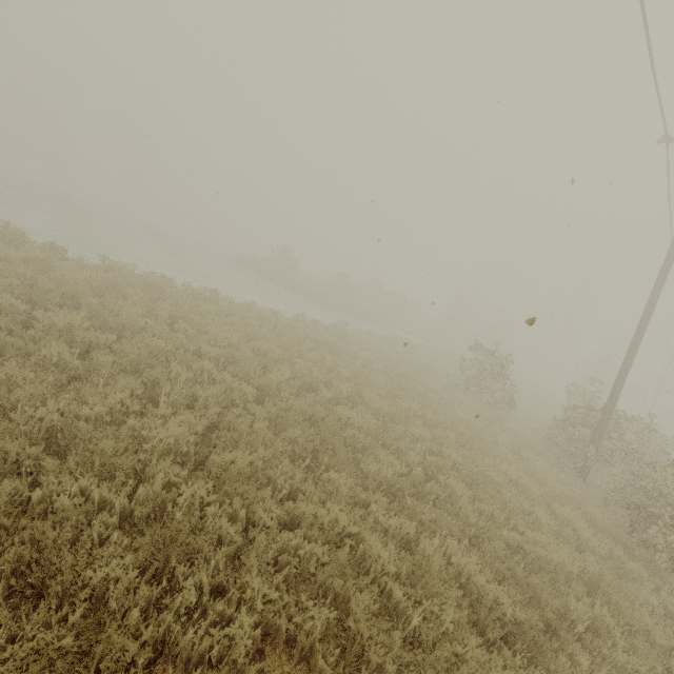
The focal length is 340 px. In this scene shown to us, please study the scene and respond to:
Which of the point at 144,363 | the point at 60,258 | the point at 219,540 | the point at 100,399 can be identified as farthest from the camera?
the point at 60,258

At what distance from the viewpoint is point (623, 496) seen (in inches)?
421

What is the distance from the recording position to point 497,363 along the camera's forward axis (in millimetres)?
14766

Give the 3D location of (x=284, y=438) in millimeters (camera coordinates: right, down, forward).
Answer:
(-1025, 1999, 6629)

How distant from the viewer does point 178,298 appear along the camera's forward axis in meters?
11.6

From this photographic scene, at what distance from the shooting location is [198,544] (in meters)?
3.90

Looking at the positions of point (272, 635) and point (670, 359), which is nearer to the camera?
point (272, 635)

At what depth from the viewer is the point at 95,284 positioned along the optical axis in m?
9.66

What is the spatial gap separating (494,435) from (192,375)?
991cm

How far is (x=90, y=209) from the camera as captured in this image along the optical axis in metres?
23.9

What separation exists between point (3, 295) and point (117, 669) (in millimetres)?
6997

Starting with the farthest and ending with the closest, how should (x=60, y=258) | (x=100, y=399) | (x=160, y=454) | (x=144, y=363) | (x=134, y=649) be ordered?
1. (x=60, y=258)
2. (x=144, y=363)
3. (x=100, y=399)
4. (x=160, y=454)
5. (x=134, y=649)

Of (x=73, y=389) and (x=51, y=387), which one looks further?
(x=73, y=389)

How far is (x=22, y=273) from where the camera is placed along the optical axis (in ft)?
27.3

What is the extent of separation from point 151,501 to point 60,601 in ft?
4.09

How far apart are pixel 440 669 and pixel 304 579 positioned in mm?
1735

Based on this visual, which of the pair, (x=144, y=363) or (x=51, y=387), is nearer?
(x=51, y=387)

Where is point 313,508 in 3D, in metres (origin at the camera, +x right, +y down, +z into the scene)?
(-0.33, 2.38, 4.69)

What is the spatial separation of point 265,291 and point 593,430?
1859cm

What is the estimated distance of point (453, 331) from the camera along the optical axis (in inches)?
1355

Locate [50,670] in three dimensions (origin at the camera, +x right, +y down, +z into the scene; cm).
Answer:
(-231, 268, 271)

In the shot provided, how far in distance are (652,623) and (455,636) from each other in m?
3.79
